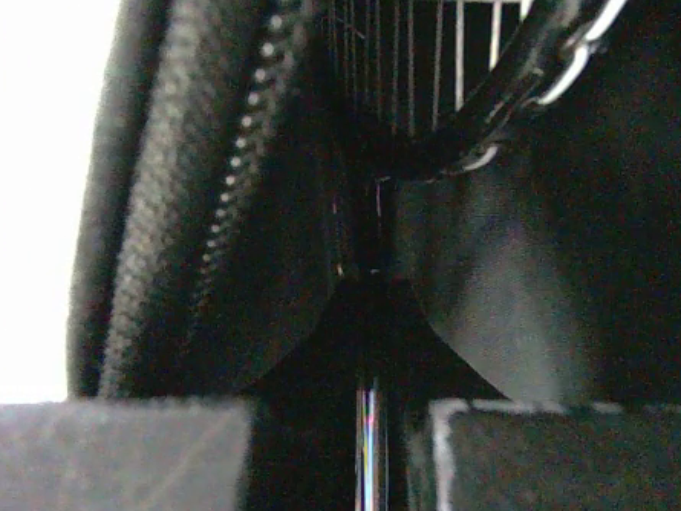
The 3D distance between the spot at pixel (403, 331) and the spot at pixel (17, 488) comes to 8 cm.
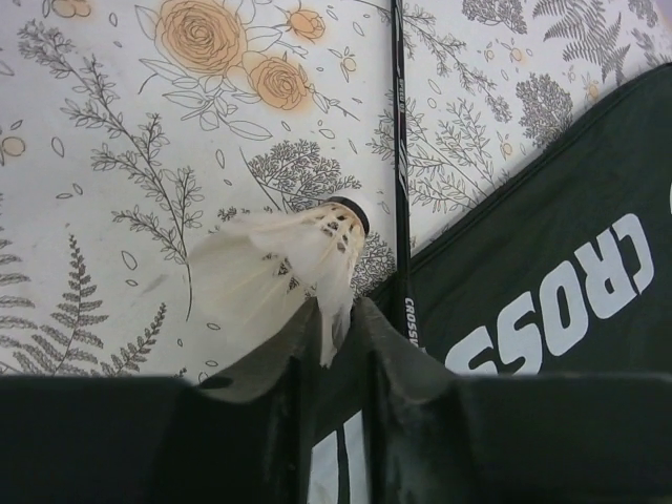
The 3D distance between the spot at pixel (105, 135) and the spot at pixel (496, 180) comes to 21 cm.
